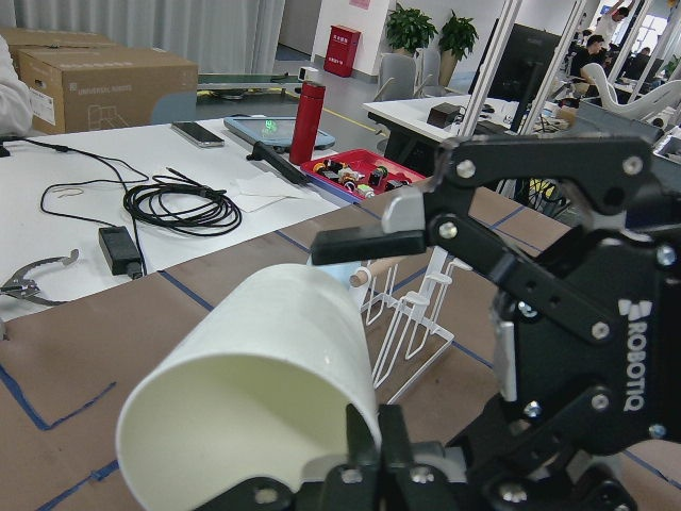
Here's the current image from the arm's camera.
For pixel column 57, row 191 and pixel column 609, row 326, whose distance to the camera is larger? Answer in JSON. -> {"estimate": "pixel column 57, row 191"}
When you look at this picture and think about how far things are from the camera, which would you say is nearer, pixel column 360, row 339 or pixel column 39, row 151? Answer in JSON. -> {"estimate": "pixel column 360, row 339"}
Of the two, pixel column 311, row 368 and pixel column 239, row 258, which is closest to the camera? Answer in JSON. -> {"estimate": "pixel column 311, row 368"}
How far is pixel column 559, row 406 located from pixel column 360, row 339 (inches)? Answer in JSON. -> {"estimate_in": 3.0}
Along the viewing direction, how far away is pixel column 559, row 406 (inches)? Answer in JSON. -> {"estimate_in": 6.8}
